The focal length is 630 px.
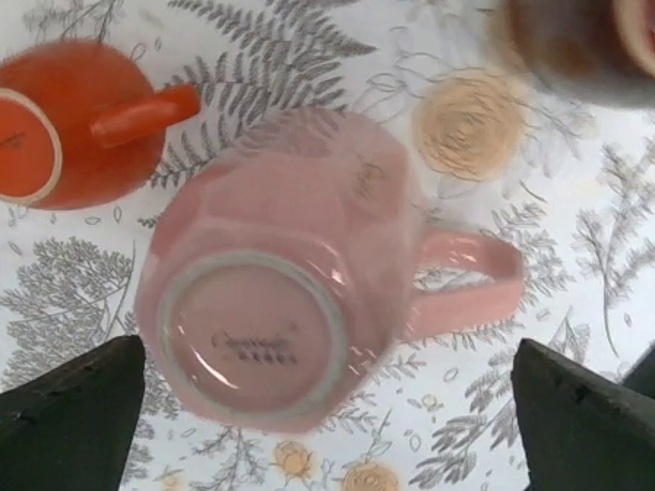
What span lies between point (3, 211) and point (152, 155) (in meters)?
0.08

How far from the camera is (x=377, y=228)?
0.530ft

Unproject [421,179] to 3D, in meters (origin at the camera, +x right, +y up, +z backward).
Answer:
(0.037, 0.026, -0.246)

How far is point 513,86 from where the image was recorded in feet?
0.76

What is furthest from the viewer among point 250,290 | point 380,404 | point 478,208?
point 380,404

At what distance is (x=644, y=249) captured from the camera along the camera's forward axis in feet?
0.80

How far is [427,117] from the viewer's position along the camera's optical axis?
0.24 m

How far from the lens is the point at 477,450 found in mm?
284

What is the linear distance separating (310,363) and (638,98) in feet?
0.36

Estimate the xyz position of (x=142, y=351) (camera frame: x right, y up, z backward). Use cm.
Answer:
(-4.3, -2.5, -14.6)

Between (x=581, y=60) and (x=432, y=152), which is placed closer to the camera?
(x=581, y=60)

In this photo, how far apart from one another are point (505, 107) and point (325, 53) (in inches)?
2.73

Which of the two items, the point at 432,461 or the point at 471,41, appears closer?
the point at 471,41

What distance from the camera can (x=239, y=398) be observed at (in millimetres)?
157

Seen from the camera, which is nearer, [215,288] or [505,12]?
[215,288]

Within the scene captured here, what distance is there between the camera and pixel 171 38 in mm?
242

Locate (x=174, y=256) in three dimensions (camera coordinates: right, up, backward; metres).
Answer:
(-0.036, -0.003, -0.148)

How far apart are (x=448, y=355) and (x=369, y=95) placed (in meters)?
0.12

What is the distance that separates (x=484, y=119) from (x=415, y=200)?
0.132 feet

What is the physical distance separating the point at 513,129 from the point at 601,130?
0.03 meters

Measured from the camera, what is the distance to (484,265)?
240 mm

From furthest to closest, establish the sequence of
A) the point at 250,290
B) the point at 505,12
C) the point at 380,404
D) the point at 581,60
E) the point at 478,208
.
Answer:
the point at 380,404
the point at 478,208
the point at 505,12
the point at 581,60
the point at 250,290

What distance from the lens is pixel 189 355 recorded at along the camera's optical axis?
155 millimetres
